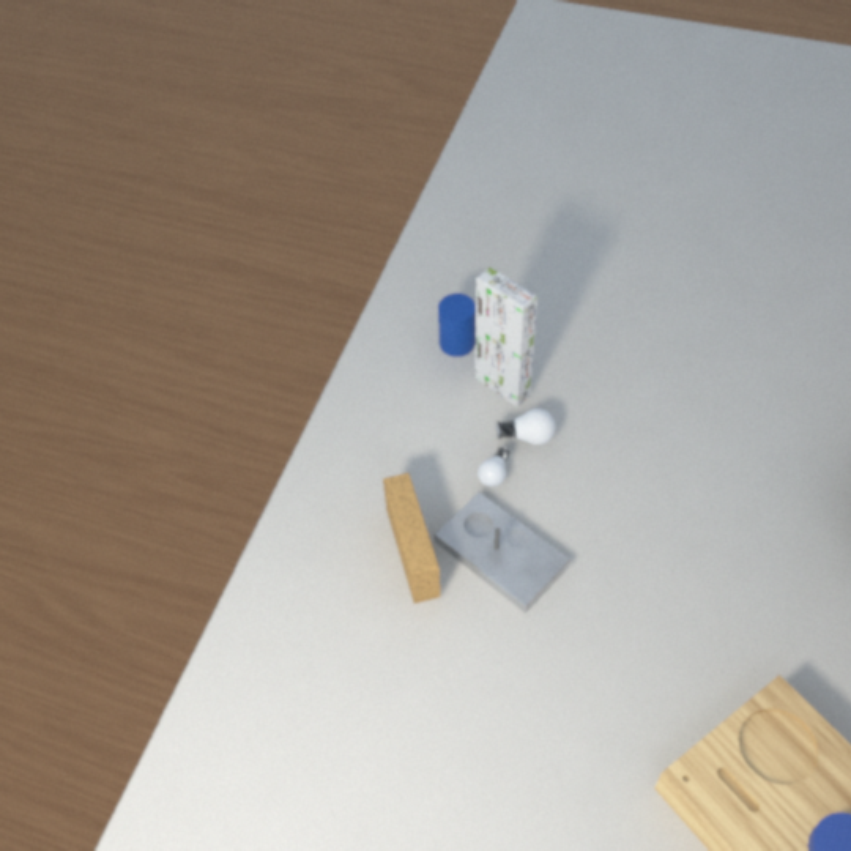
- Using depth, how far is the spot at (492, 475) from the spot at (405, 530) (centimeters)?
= 10.7
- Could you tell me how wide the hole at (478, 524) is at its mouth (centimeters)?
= 2.5
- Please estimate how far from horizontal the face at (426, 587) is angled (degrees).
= 90
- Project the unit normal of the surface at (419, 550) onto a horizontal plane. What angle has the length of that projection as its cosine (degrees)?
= 90
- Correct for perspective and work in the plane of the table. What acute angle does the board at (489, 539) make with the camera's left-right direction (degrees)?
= 43
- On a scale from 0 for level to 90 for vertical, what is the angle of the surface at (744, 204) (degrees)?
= 0
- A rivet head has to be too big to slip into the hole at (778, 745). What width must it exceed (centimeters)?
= 5.5
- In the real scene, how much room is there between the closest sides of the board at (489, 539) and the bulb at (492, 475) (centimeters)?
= 1.1
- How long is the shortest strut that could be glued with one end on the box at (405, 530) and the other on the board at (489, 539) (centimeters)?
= 0.9
